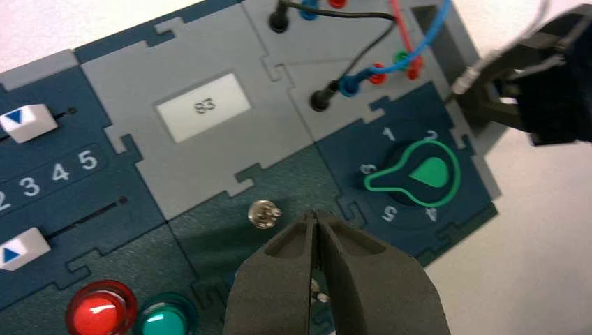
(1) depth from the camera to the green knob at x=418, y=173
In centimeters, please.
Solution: 18.3 cm
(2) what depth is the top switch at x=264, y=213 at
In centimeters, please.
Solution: 18.2 cm
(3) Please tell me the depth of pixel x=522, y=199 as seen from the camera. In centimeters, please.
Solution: 32.9 cm
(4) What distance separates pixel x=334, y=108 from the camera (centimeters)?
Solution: 19.7 cm
